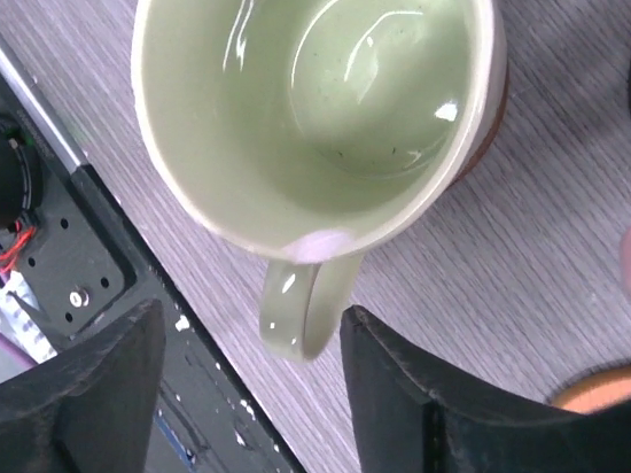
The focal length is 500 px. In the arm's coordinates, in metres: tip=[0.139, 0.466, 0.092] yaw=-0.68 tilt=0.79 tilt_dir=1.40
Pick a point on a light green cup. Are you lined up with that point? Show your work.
Light green cup: pixel (320, 99)
Where the gripper would land if lowered straight down: (334, 261)
Error right in the picture ~ -0.002 m
Error up in the picture ~ 0.068 m
Picture right, in the arm's axes = (cos(yaw), sin(yaw)) = (cos(-0.68), sin(-0.68)) = (0.778, -0.629)
Picture up, in the arm's axes = (-sin(yaw), cos(yaw)) = (0.629, 0.778)
Move = error right * picture right + error up * picture up = -0.002 * (0.778, -0.629) + 0.068 * (0.629, 0.778) = (0.041, 0.054) m
Goal = tip + move = (0.139, 0.466) + (0.041, 0.054) = (0.180, 0.520) m
Distance to move = sqrt(0.041**2 + 0.054**2) = 0.068 m
Lined up (within 0.02 m)? 0.068 >= 0.02, so no
